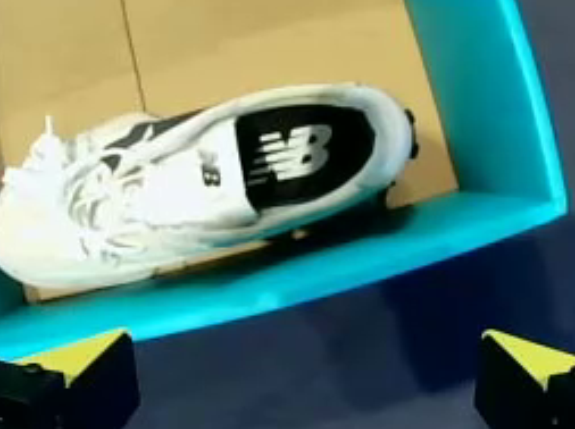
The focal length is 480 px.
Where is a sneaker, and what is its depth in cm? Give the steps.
Position in the image: (144, 196)
Edge pixels: (190, 115), (209, 250)
Span in pixels = √((209 − 190)² + (250 − 115)²) = 136 px
Physical span ≈ 7.1 cm
Distance from the camera = focal length × physical span ÷ span in pixels = 480 × 7.1 ÷ 136 = 25.1 cm
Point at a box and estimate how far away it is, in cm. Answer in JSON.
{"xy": [203, 5], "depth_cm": 34.0}
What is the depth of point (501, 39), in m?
0.222
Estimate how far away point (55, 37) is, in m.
0.333
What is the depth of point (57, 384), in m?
0.072
